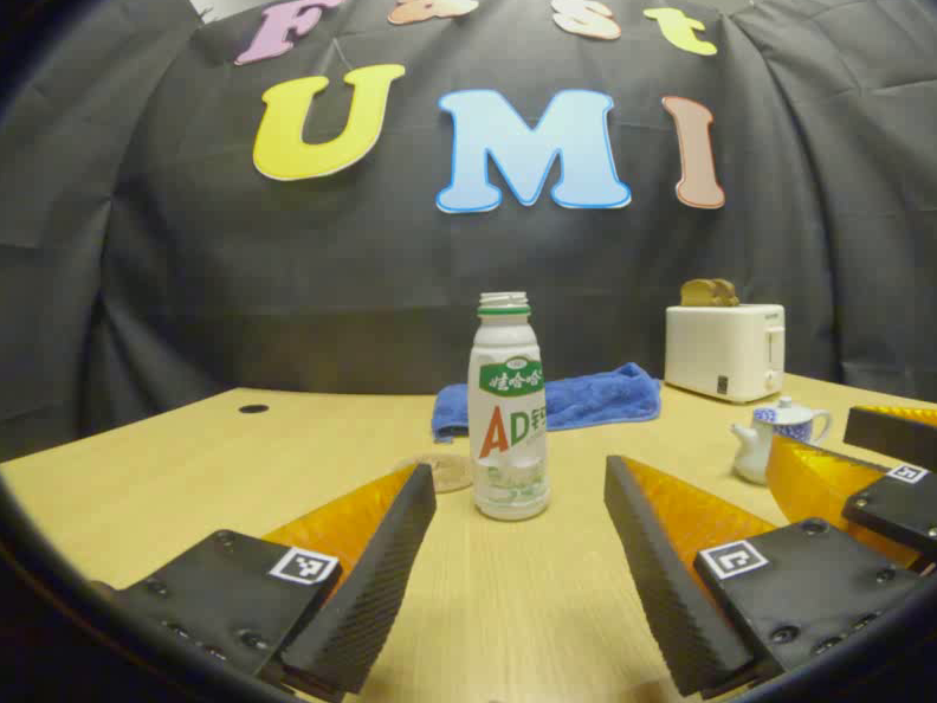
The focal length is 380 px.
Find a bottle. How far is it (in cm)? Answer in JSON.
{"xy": [504, 376], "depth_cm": 26.1}
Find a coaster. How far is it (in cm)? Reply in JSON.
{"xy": [452, 465], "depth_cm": 38.2}
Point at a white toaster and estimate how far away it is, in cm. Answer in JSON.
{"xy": [725, 341], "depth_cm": 52.3}
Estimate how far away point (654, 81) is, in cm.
71.3
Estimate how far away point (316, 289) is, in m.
0.67
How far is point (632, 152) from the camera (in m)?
0.71
